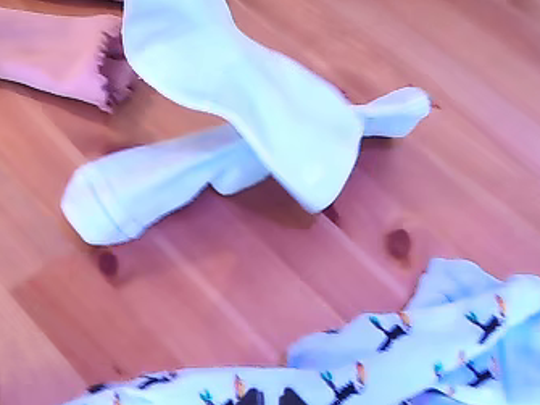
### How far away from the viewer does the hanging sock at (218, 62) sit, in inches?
15.2 inches

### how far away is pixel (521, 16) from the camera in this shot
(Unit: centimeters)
62.1 centimeters

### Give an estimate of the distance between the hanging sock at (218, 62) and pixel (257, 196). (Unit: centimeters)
11.4 centimeters

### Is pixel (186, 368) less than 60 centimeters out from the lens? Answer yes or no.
yes

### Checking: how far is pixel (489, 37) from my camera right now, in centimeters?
60.0 centimeters

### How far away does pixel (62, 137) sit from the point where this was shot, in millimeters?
481 millimeters

